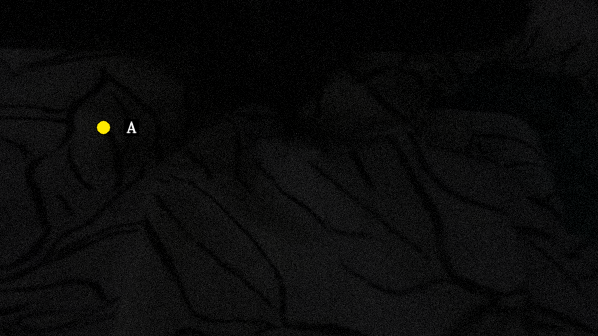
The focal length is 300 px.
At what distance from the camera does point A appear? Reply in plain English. In camera coordinates, point A has a depth of 3.4 in.
